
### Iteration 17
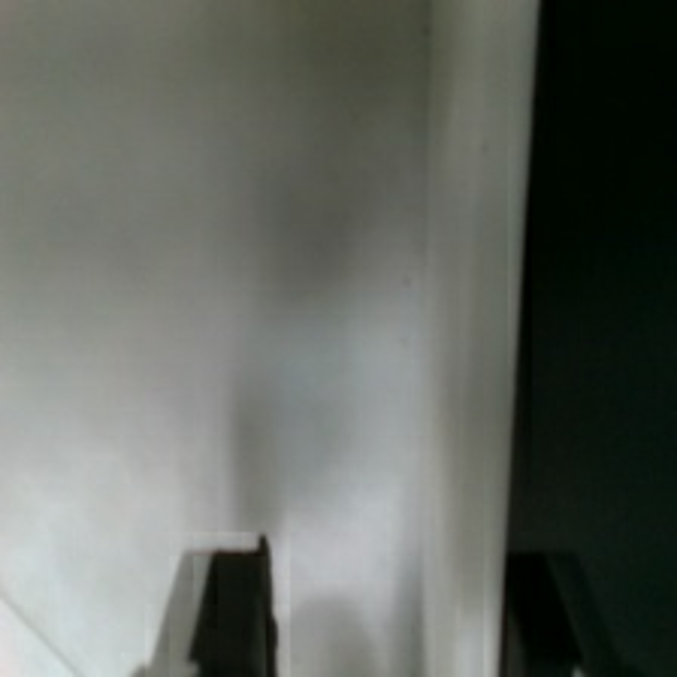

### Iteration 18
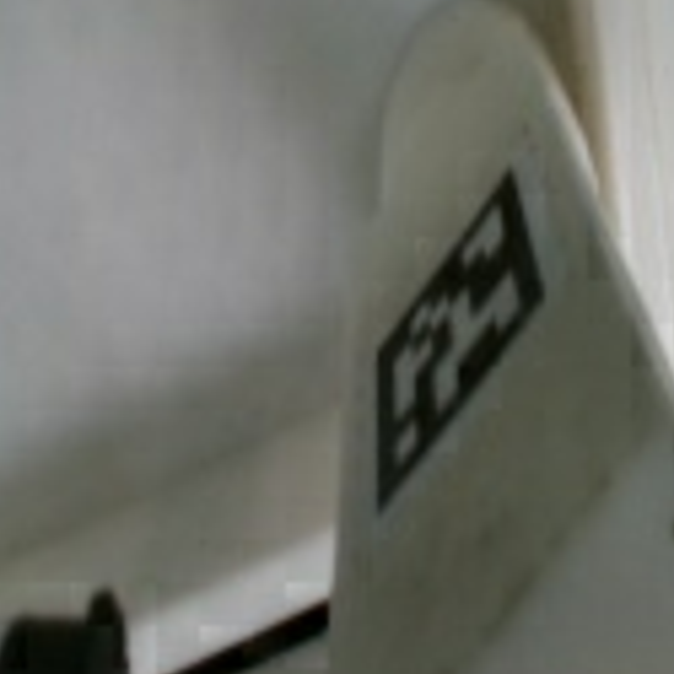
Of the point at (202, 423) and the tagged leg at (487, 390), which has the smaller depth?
tagged leg at (487, 390)
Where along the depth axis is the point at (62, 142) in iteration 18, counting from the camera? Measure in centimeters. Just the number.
15.3
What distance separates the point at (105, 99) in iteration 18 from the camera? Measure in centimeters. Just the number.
15.1
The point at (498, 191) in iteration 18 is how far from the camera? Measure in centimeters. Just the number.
9.6
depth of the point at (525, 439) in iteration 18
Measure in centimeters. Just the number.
6.9
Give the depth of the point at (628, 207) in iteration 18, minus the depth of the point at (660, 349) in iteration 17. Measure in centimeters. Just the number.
2.5
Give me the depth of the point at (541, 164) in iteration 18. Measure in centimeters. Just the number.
9.1
